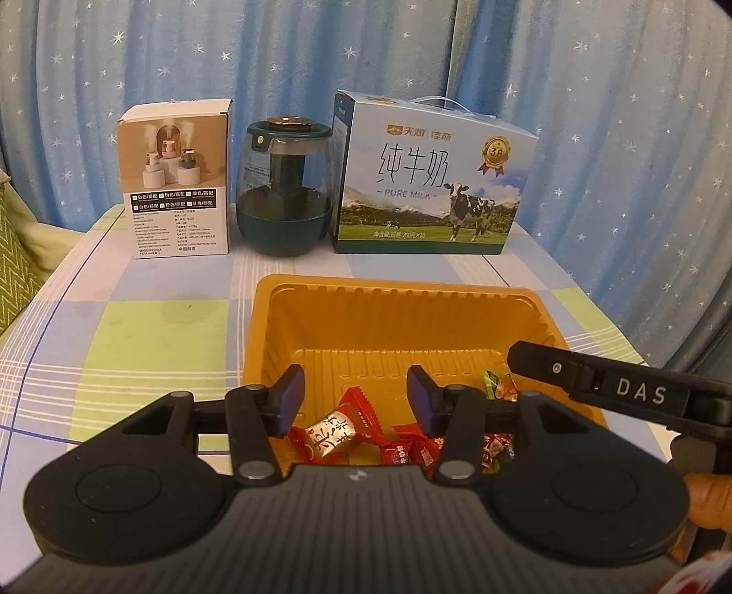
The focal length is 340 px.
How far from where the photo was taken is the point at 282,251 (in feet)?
1.367

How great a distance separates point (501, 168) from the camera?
42.5 centimetres

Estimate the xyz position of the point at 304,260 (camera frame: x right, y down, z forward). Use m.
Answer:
(-0.068, -0.037, 0.434)

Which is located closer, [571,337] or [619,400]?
[619,400]

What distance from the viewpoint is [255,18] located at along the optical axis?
48.5 centimetres

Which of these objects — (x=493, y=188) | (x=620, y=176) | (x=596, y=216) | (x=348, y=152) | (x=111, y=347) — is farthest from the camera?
(x=596, y=216)

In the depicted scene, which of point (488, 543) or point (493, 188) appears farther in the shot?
point (493, 188)

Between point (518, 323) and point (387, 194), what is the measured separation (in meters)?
0.222

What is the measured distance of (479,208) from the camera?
18.03 inches

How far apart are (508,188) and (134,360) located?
51.2 cm

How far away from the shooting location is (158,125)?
0.295 metres

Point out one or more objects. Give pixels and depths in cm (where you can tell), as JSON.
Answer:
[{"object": "white product box", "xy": [176, 183], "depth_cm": 34.3}, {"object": "milk carton box", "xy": [430, 183], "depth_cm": 41.9}, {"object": "dark green glass humidifier", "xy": [284, 188]}, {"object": "orange plastic tray", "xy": [462, 299], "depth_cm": 30.6}]

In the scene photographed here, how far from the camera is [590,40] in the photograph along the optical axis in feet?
1.386

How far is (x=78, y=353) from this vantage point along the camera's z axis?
25.0 centimetres

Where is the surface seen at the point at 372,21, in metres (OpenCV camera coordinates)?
(0.029, -0.522, 0.515)

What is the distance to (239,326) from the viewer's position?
0.325 metres

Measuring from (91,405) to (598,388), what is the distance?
0.354 meters

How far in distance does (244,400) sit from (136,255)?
390mm
